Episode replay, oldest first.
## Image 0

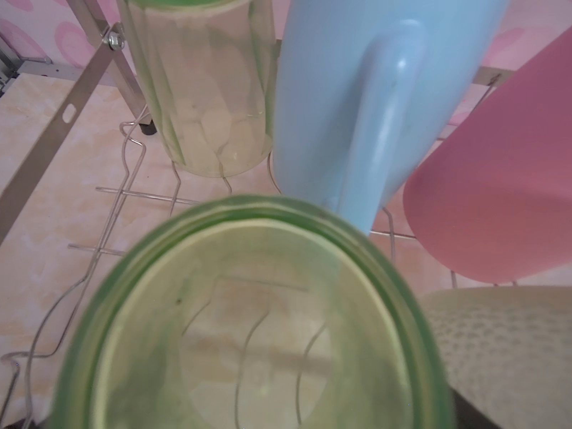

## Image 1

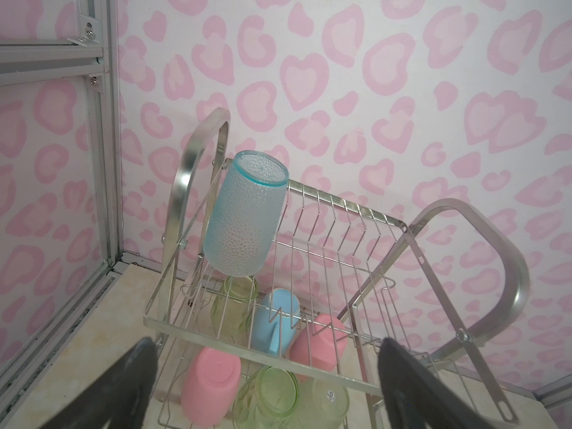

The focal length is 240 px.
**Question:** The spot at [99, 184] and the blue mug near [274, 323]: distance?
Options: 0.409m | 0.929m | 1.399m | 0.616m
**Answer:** 0.409m

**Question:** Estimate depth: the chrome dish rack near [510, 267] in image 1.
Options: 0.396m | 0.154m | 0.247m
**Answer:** 0.247m

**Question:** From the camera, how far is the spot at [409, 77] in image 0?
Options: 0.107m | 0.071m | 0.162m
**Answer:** 0.071m

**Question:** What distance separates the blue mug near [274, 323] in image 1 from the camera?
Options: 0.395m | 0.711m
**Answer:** 0.395m

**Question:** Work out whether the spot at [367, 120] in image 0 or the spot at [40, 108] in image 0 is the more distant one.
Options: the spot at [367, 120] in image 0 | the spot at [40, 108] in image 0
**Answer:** the spot at [40, 108] in image 0

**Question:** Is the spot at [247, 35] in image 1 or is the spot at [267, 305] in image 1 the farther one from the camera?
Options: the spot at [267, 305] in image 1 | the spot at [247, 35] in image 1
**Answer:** the spot at [267, 305] in image 1

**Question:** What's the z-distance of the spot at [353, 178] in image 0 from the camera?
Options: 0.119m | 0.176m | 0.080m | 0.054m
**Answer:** 0.080m

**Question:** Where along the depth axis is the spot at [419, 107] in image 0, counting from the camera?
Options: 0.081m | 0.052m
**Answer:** 0.081m

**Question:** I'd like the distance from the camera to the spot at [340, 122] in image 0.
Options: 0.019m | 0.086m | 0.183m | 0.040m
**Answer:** 0.086m

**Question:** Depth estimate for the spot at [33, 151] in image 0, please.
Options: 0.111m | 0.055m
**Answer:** 0.111m

